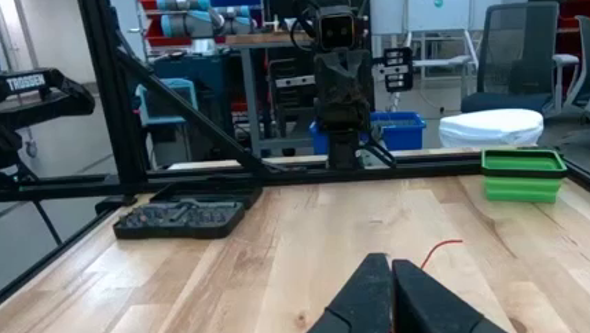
> How much farther away does the surface at column 538, row 79 sit than the surface at column 134, row 264 (inches)? Answer in JSON.
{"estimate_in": 85.9}
> How much farther away does the surface at column 2, row 15 sit than the surface at column 304, row 212 (inches)? Answer in JSON.
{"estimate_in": 152.1}
> How much farther away does the surface at column 57, row 260 sit than the surface at column 263, row 278 (inches)? Answer in JSON.
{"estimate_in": 3.8}
> what is distance of the surface at column 508, row 164 to the camera
Answer in inches. Answer in JSON.
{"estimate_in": 26.2}
> How far is the surface at column 304, row 212 away from the surface at column 57, row 260 (inches)? Answer in JSON.
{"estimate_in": 12.3}
